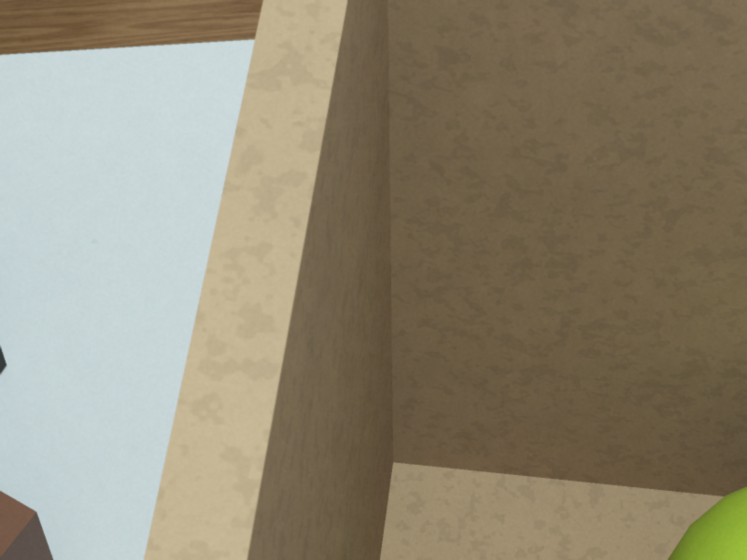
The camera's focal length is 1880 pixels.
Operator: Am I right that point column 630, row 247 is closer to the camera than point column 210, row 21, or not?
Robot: yep
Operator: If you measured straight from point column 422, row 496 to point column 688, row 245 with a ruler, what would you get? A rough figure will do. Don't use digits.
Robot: twelve centimetres
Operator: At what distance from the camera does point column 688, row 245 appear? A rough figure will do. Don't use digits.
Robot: thirty-eight centimetres
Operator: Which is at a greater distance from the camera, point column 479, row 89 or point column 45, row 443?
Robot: point column 45, row 443
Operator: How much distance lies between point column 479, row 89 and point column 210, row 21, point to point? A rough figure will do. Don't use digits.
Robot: one hundred eight centimetres
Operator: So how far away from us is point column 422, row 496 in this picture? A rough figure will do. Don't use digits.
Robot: forty-seven centimetres
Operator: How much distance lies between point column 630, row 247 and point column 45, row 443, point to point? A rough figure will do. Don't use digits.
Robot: seventeen centimetres
